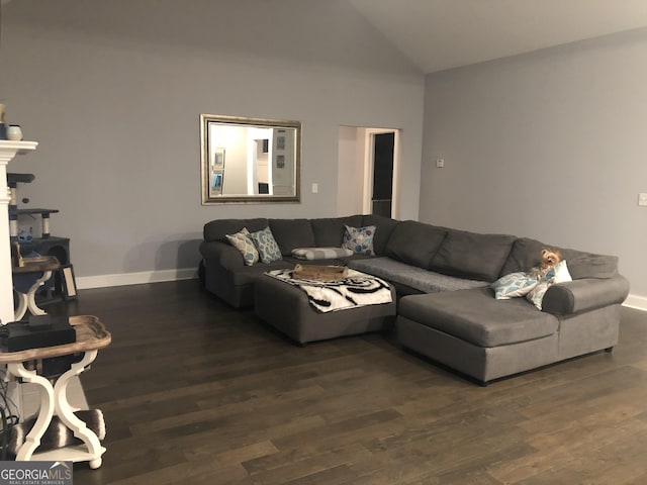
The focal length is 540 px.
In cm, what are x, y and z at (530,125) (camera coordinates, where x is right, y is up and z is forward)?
(245, 139, 636)

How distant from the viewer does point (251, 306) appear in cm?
508

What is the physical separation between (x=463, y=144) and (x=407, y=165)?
94cm

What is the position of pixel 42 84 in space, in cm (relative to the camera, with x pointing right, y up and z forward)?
(-282, 159, 539)

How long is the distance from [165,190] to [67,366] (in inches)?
156

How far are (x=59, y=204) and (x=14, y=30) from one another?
1727 millimetres

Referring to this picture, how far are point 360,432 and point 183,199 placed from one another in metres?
4.21

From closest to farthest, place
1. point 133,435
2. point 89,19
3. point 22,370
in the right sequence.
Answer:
point 22,370, point 133,435, point 89,19

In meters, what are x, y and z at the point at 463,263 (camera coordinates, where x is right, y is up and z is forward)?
(1.26, -0.19, 4.83)

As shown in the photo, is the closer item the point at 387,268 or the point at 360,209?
the point at 387,268

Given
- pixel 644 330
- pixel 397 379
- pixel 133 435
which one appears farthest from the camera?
pixel 644 330

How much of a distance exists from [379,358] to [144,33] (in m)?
4.33

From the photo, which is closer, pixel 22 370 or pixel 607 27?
pixel 22 370

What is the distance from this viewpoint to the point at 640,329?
4.68m

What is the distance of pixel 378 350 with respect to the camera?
4.05m

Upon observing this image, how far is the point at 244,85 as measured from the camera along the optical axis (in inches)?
254

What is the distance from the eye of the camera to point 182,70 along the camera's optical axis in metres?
6.06

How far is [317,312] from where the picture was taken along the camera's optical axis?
13.3ft

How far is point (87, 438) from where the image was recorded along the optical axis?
243 centimetres

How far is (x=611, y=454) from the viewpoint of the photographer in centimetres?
262

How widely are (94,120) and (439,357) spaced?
14.2 feet

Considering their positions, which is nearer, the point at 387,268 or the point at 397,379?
the point at 397,379

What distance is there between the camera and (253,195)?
22.1 feet
